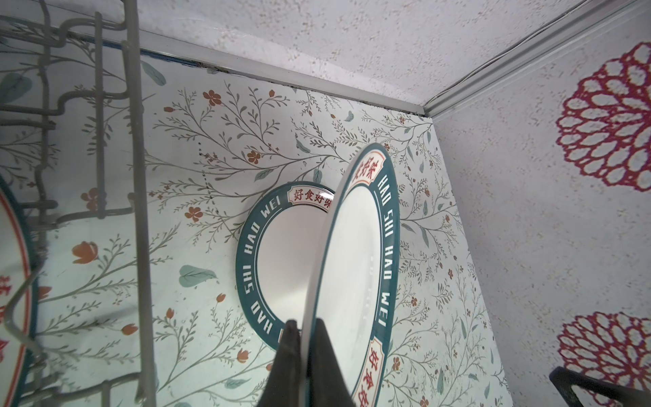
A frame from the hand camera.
When you look at this photo, can you tell me which of the two, the spot at x=66, y=83 or the spot at x=566, y=77, is positioned farther away from the camera that took it? Use a full sentence. -> Of the two, the spot at x=66, y=83 and the spot at x=566, y=77, the farther is the spot at x=566, y=77.
When you look at this photo, can you tell me which of the two, the spot at x=500, y=346 or the spot at x=164, y=28, is positioned farther away from the camera that took it? Use a full sentence. -> Of the two, the spot at x=500, y=346 and the spot at x=164, y=28, the farther is the spot at x=500, y=346.
When you look at this photo, can you tell me which of the two, the spot at x=271, y=339 or the spot at x=567, y=355, is positioned farther away from the camera that took it? Use a full sentence. -> Of the two, the spot at x=271, y=339 and the spot at x=567, y=355, the farther is the spot at x=567, y=355.
From the spot at x=271, y=339, how far is the spot at x=246, y=236? Use a full sentence. -> A straight line from the spot at x=271, y=339 to the spot at x=246, y=236 would be 9.6 cm long.
How far off is the spot at x=246, y=236 from whoever took this picture? Use a full sentence. -> The spot at x=246, y=236 appears at a camera distance of 22.8 cm.
